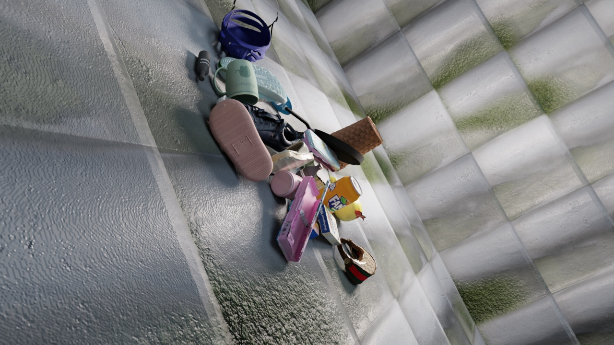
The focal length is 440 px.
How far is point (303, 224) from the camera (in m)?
1.000
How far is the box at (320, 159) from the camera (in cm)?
143.2
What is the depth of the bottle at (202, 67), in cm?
106.5
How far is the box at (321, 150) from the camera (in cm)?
142.0
